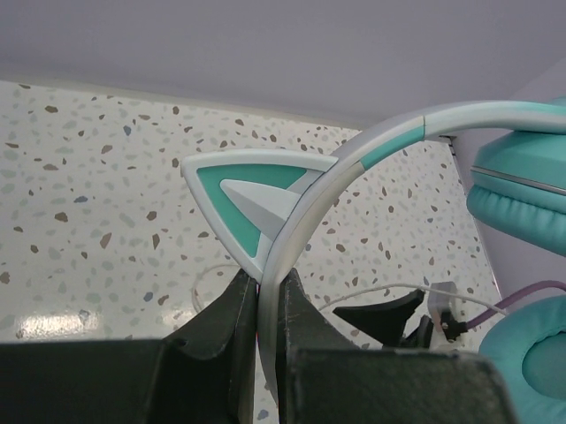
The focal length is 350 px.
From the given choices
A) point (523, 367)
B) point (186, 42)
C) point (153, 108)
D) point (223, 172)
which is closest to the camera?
point (223, 172)

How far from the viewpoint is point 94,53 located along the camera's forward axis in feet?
1.93

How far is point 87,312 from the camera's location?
1.613ft

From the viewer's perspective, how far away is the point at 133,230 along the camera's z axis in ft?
1.84

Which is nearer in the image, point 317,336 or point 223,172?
point 317,336

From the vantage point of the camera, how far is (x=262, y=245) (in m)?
0.12

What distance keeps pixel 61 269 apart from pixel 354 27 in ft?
2.02

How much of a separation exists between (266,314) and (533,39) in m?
0.83

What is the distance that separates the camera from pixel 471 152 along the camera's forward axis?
95.1 centimetres

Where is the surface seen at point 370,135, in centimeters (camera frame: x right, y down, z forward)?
(2.7, -2.6, 11.1)

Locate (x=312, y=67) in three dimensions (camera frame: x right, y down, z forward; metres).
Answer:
(0.047, -0.291, 0.679)

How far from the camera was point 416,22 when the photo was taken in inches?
23.88

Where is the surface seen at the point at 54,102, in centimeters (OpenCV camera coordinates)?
(-40.8, -19.5, 59.3)

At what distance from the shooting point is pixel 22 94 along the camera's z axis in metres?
0.58

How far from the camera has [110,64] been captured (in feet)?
2.01

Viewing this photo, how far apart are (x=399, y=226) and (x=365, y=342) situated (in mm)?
271

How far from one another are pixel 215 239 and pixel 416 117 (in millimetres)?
528

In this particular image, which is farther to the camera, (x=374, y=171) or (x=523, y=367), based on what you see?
(x=374, y=171)

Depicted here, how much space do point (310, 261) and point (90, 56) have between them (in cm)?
53.4

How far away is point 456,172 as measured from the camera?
0.92 metres

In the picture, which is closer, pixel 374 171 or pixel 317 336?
pixel 317 336

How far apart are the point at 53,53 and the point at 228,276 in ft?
1.58

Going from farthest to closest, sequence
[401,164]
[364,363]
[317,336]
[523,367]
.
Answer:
1. [401,164]
2. [523,367]
3. [317,336]
4. [364,363]
